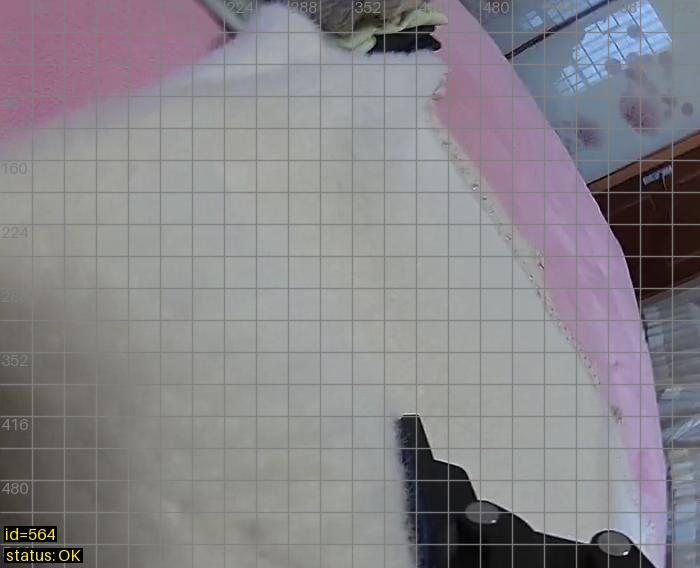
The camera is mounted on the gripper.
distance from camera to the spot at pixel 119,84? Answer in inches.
5.1 in

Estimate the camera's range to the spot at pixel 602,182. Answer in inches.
69.8 in

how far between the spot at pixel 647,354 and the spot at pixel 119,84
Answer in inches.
45.1 in

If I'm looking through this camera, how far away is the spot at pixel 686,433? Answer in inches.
40.3 in

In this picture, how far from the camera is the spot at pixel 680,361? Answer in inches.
50.9 in

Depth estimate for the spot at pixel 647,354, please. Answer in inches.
35.5 in

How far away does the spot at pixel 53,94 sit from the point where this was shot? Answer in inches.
4.2 in

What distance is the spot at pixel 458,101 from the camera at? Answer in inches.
19.0 in

